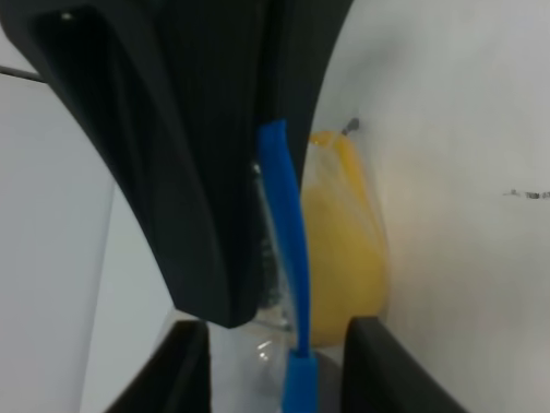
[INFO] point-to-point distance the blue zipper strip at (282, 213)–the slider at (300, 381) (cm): 3.2
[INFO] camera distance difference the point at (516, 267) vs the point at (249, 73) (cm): 13.3
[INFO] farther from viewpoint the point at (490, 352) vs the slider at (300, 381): point at (490, 352)
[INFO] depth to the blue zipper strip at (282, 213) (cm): 12.4
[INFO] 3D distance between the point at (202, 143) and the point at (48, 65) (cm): 3.2
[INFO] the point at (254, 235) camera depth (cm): 12.8
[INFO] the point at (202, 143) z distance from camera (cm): 11.2
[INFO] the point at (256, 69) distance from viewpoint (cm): 11.2
